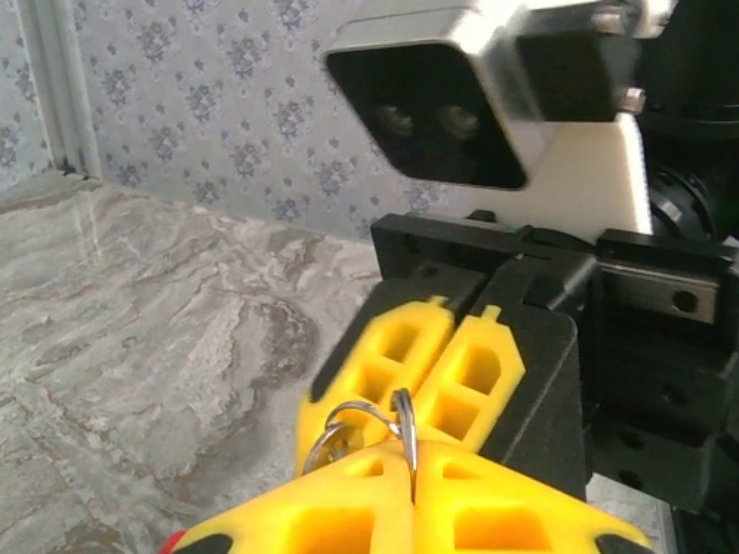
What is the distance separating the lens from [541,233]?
15.4 centimetres

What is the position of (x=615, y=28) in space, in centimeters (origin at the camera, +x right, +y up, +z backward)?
(4.4, 4.5, -10.0)

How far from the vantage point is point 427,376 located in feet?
0.418

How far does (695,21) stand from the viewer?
5.99 inches

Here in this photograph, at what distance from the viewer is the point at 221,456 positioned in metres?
0.421

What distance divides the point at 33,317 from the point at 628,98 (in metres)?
0.541

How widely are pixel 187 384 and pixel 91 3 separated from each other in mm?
504

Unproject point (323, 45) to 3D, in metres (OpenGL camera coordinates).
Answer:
(-0.051, 0.261, -0.648)

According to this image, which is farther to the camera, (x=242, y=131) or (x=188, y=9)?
(x=242, y=131)

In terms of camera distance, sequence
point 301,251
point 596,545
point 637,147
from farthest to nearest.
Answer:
point 301,251, point 637,147, point 596,545

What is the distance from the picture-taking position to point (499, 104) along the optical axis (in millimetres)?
110

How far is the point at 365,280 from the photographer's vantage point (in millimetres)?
611

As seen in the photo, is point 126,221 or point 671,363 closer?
point 671,363

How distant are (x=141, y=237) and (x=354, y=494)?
2.041ft

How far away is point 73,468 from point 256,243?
306mm

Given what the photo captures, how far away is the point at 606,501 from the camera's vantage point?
0.413 meters

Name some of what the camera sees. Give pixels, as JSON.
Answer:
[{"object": "small silver ring", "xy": [403, 422]}]

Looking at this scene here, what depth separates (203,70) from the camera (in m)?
0.706
